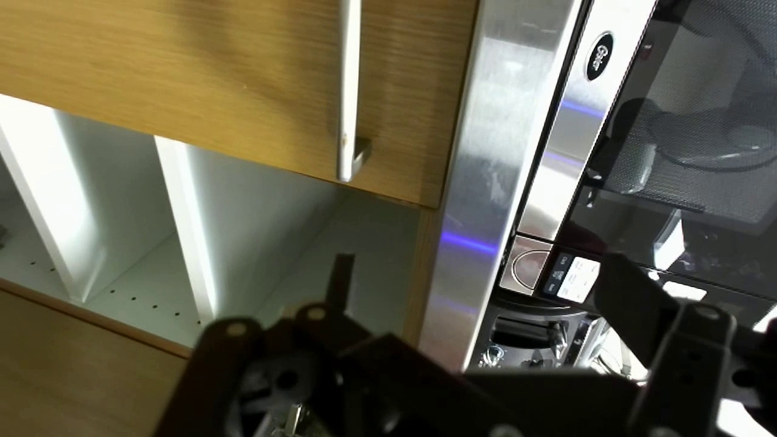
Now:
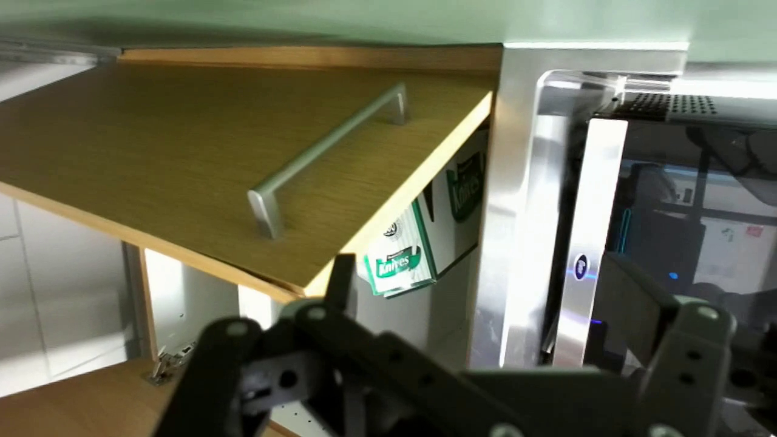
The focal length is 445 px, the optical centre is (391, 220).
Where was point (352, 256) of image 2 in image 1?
moved
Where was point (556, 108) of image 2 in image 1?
out of view
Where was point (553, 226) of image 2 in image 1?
out of view
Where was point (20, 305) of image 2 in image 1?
out of view
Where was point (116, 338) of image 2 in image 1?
out of view
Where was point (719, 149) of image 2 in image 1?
out of view
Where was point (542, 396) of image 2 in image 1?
on the gripper
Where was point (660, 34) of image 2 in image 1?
out of view
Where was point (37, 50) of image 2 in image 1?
out of view
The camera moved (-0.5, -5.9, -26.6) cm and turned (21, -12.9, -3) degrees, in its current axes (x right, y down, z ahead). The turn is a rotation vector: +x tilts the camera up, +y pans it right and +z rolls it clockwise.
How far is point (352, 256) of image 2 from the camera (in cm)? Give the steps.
In image 1: it moved, so can't triangulate
Estimated depth ≈ 15.0 cm
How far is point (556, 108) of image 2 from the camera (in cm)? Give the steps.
In image 1: out of view, so can't triangulate
Estimated depth ≈ 46.8 cm
